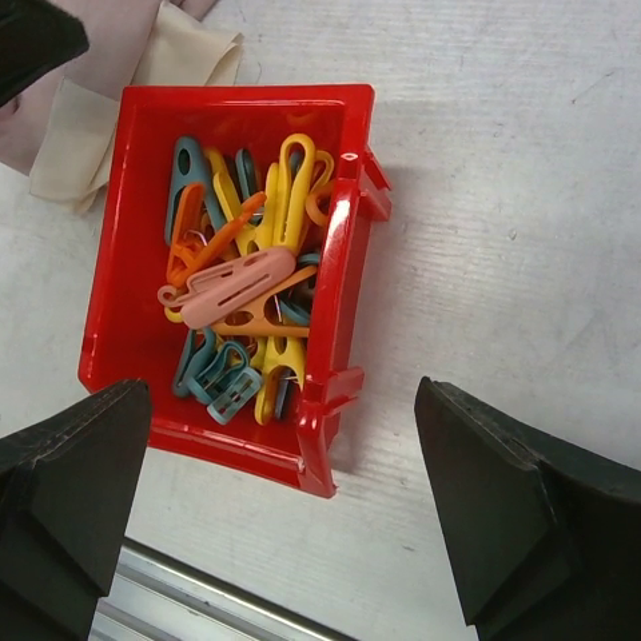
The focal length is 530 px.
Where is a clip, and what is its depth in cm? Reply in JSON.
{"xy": [249, 321], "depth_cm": 25.7}
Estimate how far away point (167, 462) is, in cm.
31.9
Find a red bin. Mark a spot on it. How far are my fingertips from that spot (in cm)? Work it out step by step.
Where the fingertips would meet: pixel (272, 385), depth ≈ 14.9 cm
Red bin: pixel (130, 339), depth ≈ 26.5 cm
Forward = object depth − fingertip depth = 26.5 − 14.9 = 11.6 cm
Right of the fingertips ≈ -7.4 cm
Down from the fingertips ≈ -0.8 cm
Straight-line distance = √(forward² + right² + down²) = √(11.6² + (-7.4)² + (-0.8)²) = 13.8 cm
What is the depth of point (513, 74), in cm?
25.9
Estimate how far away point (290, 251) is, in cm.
24.5
